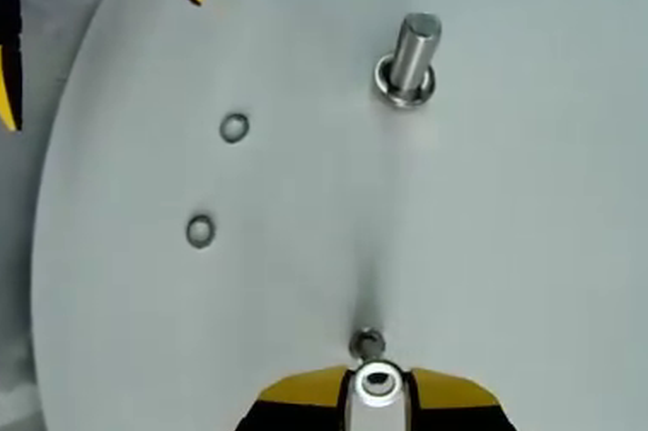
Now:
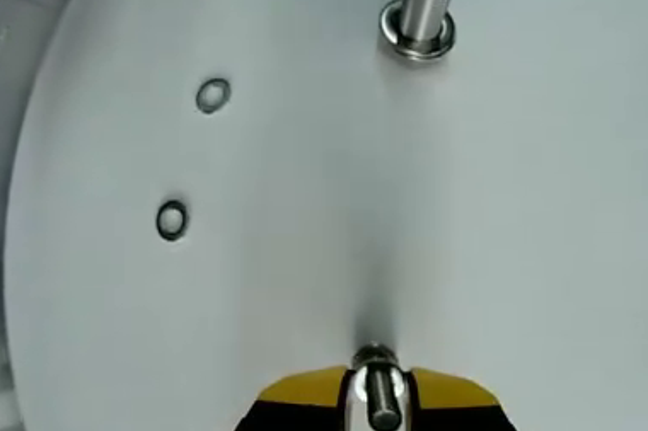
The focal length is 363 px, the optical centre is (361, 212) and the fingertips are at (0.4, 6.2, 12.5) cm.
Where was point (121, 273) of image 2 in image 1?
[150, 275]
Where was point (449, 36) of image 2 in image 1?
[430, 85]
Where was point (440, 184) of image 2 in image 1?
[423, 209]
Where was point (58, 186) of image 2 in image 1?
[87, 197]
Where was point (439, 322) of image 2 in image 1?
[424, 326]
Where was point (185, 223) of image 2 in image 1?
[212, 234]
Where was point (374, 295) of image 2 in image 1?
[369, 302]
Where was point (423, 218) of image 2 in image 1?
[409, 238]
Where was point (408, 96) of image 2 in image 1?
[396, 134]
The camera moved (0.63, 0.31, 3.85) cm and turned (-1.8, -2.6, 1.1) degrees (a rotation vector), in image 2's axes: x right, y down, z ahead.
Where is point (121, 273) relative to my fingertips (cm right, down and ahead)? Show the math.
Same point in image 1: (150, 275)
Lens distortion: too large to triangulate
Depth ≈ 14.9 cm
Right of the camera ≈ -11.8 cm
Down from the camera ≈ 3.0 cm
From the fingertips = (right, down, depth) - fingertips = (-11.8, 3.0, 14.9) - (0.4, 6.2, 12.5) = (-12.2, -3.2, 2.4) cm
Would the fingertips close on that exact spot? no
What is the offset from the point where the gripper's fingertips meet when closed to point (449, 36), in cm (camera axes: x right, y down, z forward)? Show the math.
Same point in image 1: (430, 85)
Lens distortion: too large to triangulate
Depth ≈ 15.0 cm
Right of the camera ≈ 4.1 cm
Down from the camera ≈ -8.1 cm
From the fingertips = (right, down, depth) - fingertips = (4.1, -8.1, 15.0) - (0.4, 6.2, 12.5) = (3.7, -14.3, 2.5) cm
Would the fingertips close on that exact spot? no
